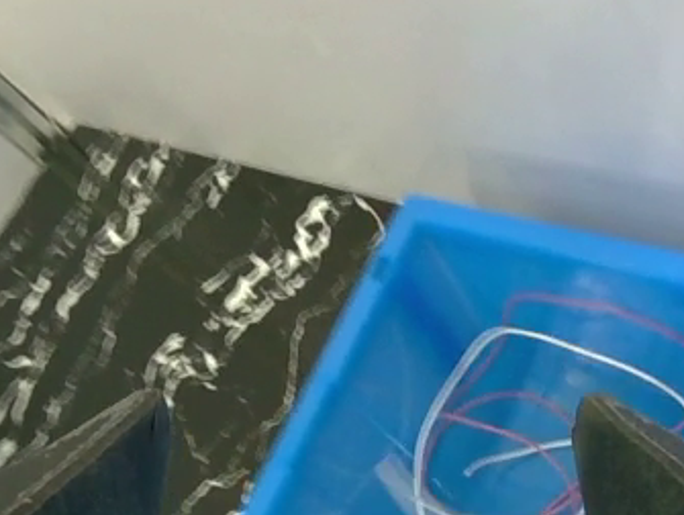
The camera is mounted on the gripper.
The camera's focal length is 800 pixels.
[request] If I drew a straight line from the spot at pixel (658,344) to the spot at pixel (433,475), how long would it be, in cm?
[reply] Between the spot at pixel (658,344) and the spot at pixel (433,475), the distance is 12.7 cm.
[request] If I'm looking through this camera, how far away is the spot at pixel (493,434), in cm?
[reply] The spot at pixel (493,434) lies at roughly 38.2 cm from the camera.
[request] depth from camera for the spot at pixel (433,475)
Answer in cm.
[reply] The camera sees the spot at pixel (433,475) at a depth of 38.3 cm.
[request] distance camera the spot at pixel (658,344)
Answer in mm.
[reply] The spot at pixel (658,344) has a depth from the camera of 321 mm.
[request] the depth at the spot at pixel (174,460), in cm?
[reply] From the viewpoint of this photo, the spot at pixel (174,460) is 45.9 cm away.
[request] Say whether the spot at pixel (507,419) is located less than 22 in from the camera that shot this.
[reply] Yes.
